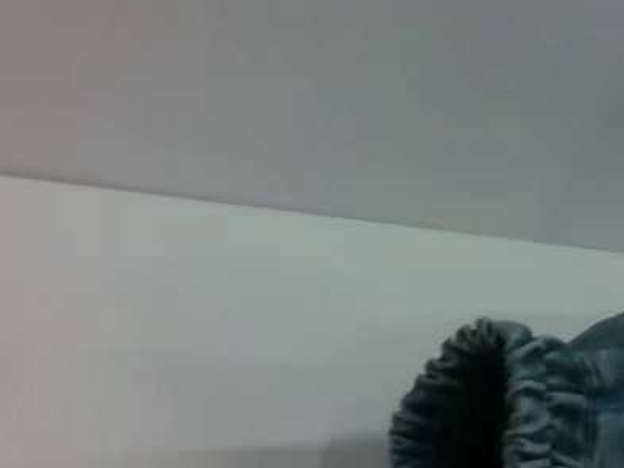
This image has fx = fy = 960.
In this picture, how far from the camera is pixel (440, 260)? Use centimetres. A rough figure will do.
Pixel (440, 260) sits about 43 centimetres away.
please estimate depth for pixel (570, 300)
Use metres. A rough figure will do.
The depth is 0.45 metres.
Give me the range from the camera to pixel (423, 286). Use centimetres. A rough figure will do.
41 centimetres from the camera.
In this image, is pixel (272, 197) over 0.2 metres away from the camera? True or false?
True.
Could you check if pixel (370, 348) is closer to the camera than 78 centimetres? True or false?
True.
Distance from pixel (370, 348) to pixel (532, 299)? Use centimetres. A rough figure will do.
Looks like 11 centimetres.
